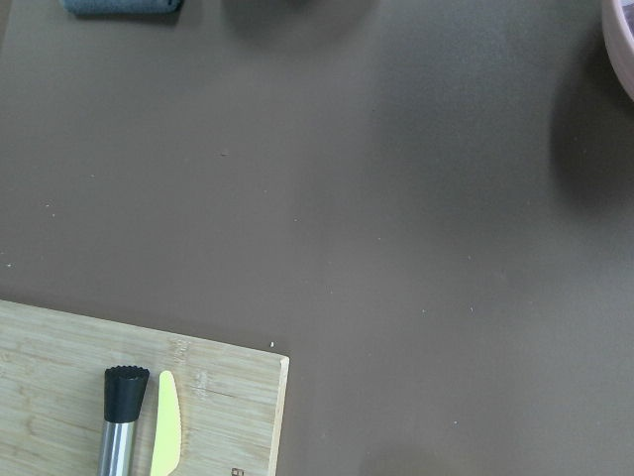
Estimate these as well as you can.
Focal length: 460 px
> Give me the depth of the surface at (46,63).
I'd estimate 44.1 centimeters.
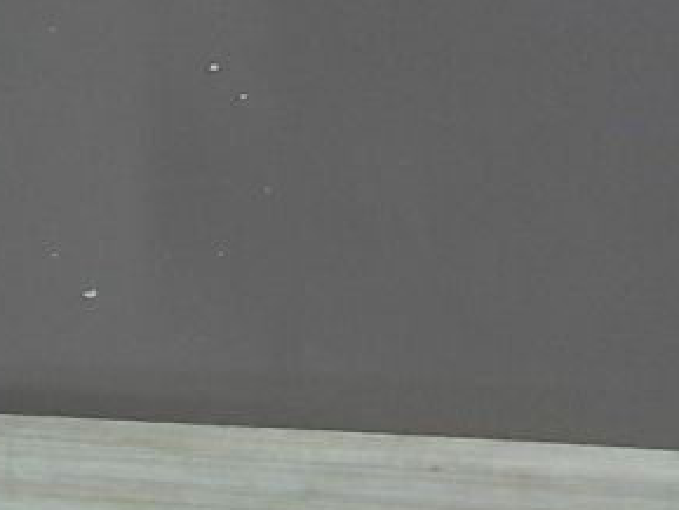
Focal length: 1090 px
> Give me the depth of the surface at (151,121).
I'd estimate 29.4 centimeters.
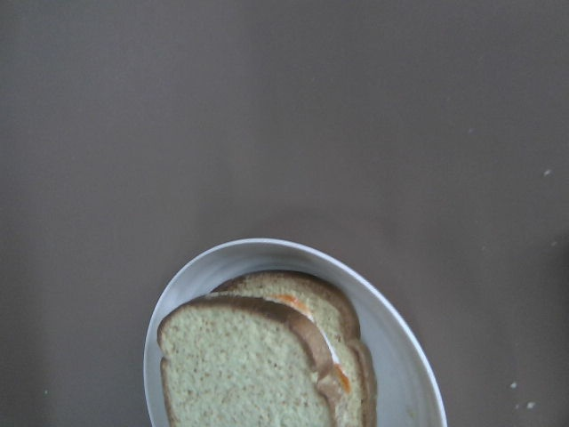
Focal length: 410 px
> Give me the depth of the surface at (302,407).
I'd estimate 20.1 centimeters.
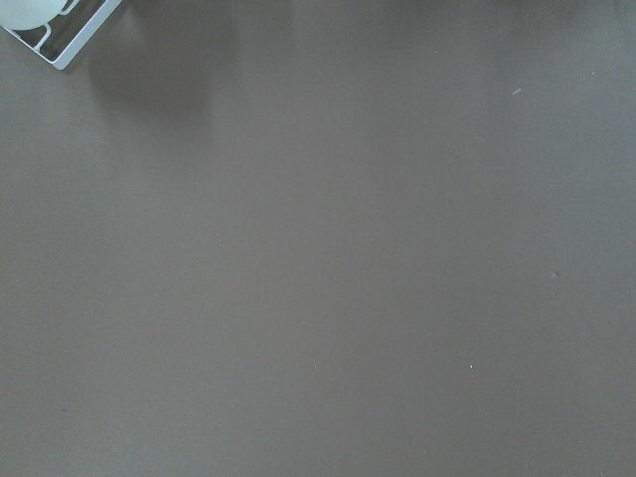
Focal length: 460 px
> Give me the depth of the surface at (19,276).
I'd estimate 41.7 centimeters.
